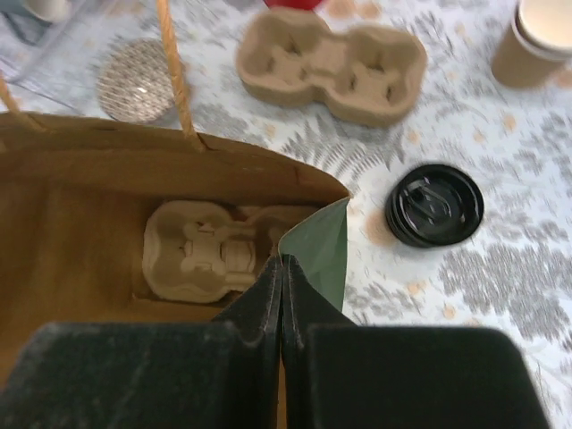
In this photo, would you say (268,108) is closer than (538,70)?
No

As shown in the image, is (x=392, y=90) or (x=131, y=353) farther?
(x=392, y=90)

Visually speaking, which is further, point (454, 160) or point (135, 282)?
point (454, 160)

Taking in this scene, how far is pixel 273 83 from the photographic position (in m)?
0.400

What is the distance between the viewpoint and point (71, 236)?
253 millimetres

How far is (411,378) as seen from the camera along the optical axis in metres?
0.031

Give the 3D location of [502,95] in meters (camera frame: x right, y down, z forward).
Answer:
(0.270, -0.154, 0.434)

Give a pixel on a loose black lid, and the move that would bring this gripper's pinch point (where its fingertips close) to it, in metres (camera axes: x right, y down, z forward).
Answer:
(435, 205), offset (0.157, -0.033, 0.216)

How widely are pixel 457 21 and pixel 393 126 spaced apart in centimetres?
16.9

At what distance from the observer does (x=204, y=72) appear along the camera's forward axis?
0.499 meters

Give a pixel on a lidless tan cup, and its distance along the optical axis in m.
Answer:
(534,40), 0.340 m

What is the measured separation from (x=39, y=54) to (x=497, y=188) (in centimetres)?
68.9

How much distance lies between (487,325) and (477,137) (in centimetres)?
22.4

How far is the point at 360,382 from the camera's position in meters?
0.030

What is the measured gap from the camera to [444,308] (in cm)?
40.1

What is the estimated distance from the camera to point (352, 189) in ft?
1.444

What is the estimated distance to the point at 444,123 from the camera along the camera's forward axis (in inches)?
17.25

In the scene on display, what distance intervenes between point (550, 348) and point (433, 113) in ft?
0.985

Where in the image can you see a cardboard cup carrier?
[214, 250]

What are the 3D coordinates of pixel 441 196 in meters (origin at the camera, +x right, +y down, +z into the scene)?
(0.163, -0.023, 0.368)
